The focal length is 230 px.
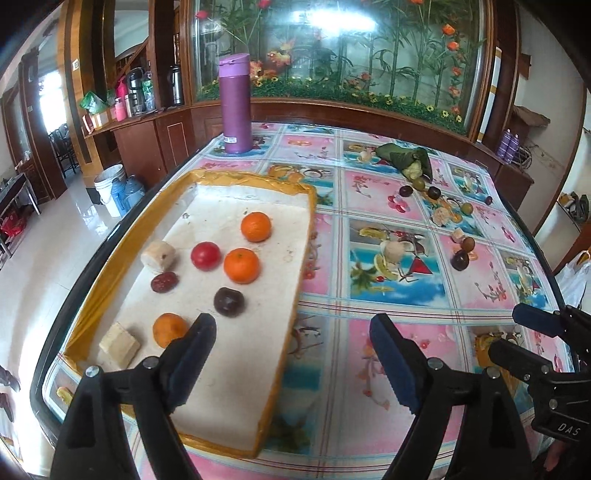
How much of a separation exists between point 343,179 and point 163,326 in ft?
1.15

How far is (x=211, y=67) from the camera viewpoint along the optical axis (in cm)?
95.8

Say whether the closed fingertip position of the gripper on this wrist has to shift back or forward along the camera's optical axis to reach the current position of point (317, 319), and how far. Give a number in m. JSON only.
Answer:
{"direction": "forward", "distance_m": 0.072}

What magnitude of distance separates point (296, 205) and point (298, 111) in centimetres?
107.2

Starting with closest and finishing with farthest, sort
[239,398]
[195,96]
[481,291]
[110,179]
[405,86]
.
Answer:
[239,398], [481,291], [405,86], [195,96], [110,179]

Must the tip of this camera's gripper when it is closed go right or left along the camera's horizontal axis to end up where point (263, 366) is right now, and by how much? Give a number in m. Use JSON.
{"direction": "left", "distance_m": 0.023}

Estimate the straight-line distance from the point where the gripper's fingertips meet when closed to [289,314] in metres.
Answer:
0.07

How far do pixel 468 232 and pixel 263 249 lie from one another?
0.34 meters

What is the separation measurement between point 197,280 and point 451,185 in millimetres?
546

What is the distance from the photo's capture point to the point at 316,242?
0.27m

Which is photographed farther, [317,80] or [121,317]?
[317,80]

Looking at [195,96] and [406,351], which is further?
[195,96]

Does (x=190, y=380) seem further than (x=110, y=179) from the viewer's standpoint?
No

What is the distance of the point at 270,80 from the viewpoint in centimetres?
101.0

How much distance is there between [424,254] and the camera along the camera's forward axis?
26.3 centimetres

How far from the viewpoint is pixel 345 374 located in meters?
0.17

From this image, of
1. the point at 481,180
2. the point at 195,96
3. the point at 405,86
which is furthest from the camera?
the point at 195,96

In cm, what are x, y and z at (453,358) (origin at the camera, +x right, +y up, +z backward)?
(16.2, -10.4, -16.8)

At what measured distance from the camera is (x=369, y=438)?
126mm

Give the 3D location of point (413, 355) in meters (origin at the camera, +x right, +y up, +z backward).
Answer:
(0.048, -0.040, -0.074)

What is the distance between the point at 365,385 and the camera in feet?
0.52

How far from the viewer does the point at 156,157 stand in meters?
1.20

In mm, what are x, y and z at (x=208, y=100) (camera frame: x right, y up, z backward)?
(-509, 945, -1091)

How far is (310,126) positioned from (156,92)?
4.131 ft

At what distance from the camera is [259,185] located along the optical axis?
294 mm

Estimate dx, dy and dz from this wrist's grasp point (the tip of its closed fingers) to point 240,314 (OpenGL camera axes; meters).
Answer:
(-0.047, -0.020, -0.070)

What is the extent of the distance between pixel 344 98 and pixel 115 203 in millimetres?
1688
